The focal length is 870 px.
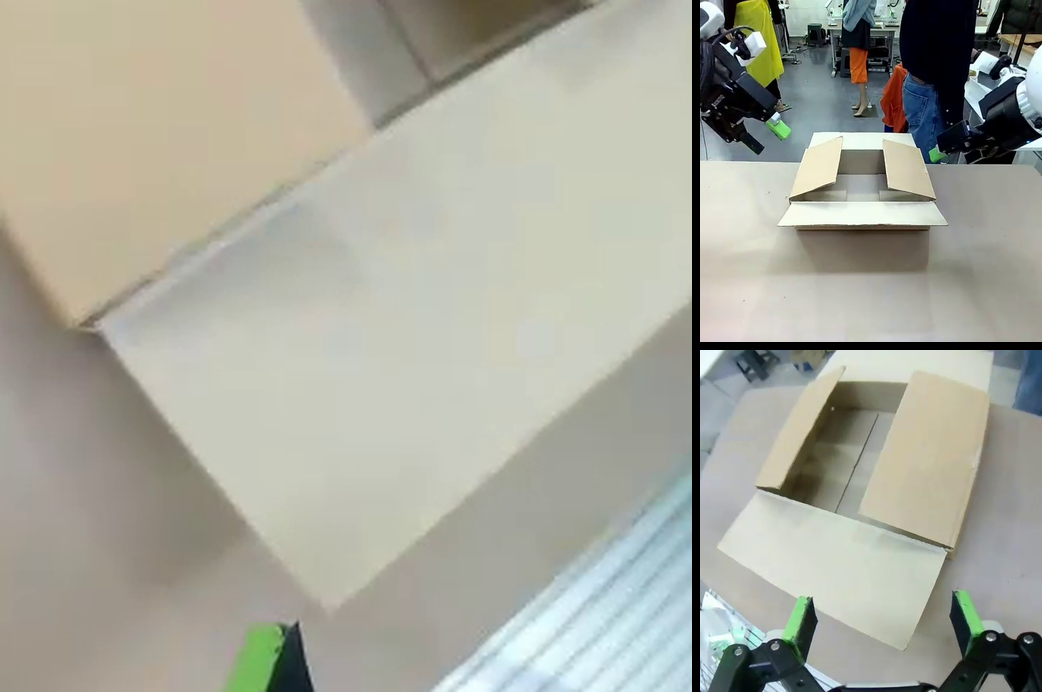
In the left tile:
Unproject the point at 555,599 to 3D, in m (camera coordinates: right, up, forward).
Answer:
(0.162, -0.200, 0.657)

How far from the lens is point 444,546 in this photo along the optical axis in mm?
470

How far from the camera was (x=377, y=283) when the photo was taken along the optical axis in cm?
33.0

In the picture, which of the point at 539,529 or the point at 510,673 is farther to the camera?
the point at 510,673

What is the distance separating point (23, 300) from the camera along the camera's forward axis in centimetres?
38.9

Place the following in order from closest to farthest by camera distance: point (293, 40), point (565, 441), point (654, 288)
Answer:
point (293, 40) < point (654, 288) < point (565, 441)

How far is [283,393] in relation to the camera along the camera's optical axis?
314mm

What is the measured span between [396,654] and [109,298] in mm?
273

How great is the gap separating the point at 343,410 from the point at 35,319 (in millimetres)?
166

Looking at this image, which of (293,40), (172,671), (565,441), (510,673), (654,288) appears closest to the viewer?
(293,40)

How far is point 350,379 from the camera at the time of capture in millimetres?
320

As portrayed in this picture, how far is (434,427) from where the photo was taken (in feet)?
1.051

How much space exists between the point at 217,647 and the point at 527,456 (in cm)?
20.1

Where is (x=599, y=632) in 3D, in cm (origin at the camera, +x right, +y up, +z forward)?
(20.4, -23.7, 67.3)

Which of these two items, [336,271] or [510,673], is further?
[510,673]

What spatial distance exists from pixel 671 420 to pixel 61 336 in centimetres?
36.6

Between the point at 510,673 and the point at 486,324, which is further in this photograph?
the point at 510,673

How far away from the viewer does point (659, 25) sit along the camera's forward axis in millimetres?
386

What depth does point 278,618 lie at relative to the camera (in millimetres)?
436

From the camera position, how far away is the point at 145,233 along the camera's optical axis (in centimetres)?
29.0

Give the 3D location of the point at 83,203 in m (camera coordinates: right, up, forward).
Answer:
(-0.090, 0.048, 0.288)

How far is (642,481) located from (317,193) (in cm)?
30.5

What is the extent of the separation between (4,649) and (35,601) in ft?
0.099
